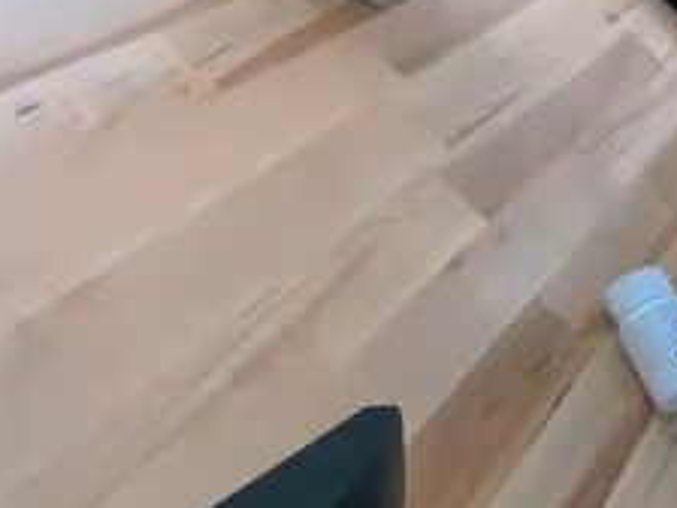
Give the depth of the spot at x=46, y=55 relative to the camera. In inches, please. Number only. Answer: 18
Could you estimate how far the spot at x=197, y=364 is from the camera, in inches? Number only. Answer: 16
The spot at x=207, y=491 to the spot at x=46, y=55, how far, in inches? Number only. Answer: 8
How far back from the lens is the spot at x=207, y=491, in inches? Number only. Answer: 14
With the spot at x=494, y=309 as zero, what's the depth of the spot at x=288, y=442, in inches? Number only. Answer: -4
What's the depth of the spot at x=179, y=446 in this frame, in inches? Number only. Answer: 15
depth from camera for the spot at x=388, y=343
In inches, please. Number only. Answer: 17
